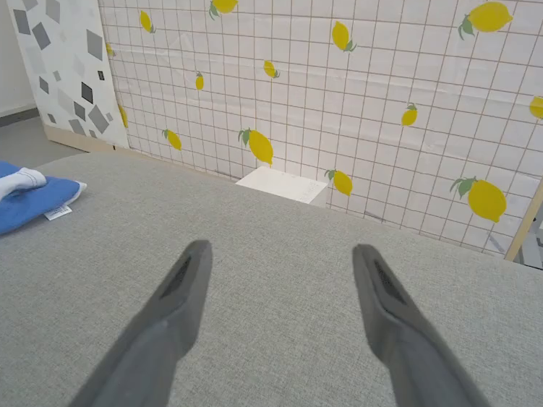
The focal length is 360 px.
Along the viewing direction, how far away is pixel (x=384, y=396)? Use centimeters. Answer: 22.4 centimeters
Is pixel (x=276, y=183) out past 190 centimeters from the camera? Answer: No
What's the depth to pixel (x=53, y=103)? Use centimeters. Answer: 143.9 centimeters
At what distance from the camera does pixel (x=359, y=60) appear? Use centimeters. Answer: 79.8 centimeters
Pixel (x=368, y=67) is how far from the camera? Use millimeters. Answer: 794 millimeters
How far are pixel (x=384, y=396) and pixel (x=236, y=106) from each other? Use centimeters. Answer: 89.6 centimeters
